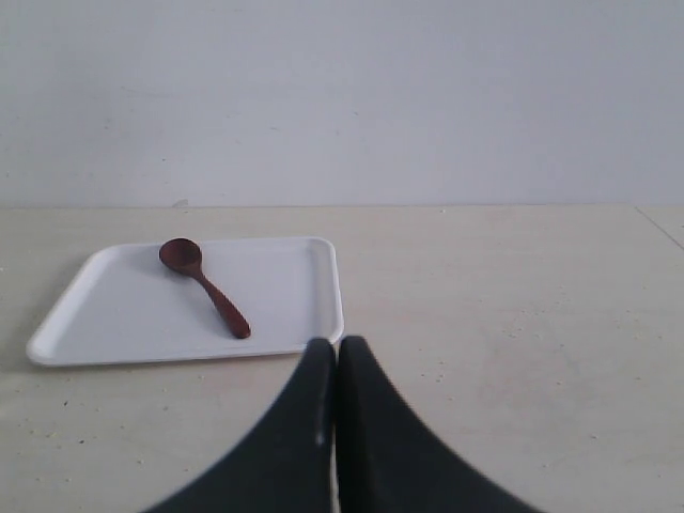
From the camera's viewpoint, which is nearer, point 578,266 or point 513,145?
point 578,266

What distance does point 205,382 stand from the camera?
412mm

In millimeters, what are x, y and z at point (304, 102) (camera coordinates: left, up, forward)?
(43, 160, 633)

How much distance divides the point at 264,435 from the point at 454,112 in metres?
0.607

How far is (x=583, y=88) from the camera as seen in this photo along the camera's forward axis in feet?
2.040

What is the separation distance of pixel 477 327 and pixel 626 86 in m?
0.366

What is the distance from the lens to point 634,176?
67.8 centimetres

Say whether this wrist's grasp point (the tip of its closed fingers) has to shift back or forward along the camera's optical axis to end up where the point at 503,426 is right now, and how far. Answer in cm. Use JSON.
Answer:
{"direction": "forward", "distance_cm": 24.8}

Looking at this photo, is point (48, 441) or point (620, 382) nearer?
point (48, 441)

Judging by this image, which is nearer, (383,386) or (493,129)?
(383,386)

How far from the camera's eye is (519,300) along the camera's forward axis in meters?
0.501

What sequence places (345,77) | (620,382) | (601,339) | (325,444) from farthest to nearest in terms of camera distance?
(345,77), (601,339), (620,382), (325,444)

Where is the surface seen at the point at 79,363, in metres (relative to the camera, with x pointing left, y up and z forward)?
(0.206, -0.102, 0.421)

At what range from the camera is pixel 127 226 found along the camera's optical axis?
2.148 ft

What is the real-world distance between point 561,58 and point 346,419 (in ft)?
2.023

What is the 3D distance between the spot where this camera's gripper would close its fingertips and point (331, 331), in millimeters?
333

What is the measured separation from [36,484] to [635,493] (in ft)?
1.213

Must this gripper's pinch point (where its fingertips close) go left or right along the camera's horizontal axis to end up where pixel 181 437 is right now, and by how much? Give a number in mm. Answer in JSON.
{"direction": "left", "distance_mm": 108}

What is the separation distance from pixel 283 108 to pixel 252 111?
1.50 inches

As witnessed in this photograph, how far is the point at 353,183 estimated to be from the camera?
684mm

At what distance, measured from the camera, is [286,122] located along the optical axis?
646 millimetres

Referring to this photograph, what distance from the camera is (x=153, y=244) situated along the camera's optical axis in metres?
0.589

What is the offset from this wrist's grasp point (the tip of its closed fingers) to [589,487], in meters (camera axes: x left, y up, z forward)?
(-0.153, -0.123, 0.206)

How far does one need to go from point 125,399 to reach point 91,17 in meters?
0.425

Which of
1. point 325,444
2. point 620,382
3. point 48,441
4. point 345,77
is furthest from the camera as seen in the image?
point 345,77

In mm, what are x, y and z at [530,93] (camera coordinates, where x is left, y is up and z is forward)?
(-225, 167, 626)

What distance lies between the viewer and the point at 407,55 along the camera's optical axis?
60.6 centimetres
